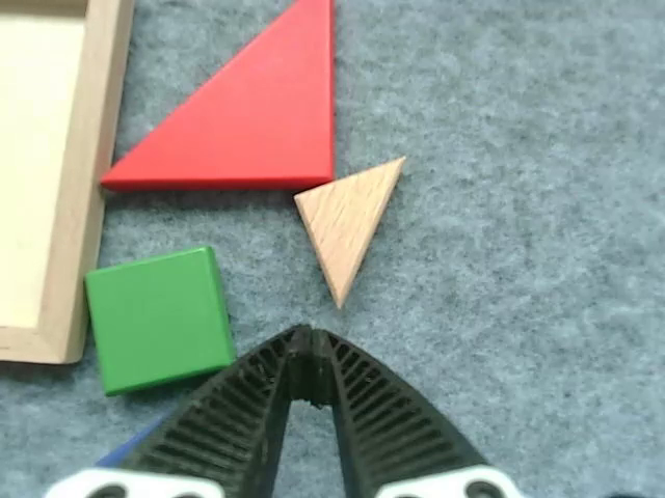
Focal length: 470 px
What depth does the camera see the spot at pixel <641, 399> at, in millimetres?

Somewhere near 134 millimetres.

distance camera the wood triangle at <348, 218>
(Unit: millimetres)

About 131 millimetres from the camera.

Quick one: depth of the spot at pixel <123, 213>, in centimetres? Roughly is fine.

The spot at pixel <123, 213> sits about 14 centimetres away.

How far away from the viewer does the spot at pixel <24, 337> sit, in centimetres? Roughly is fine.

Approximately 13 centimetres.

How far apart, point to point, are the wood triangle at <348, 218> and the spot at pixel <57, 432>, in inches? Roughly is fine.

Just about 4 inches.

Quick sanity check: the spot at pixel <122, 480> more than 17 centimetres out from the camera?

nope

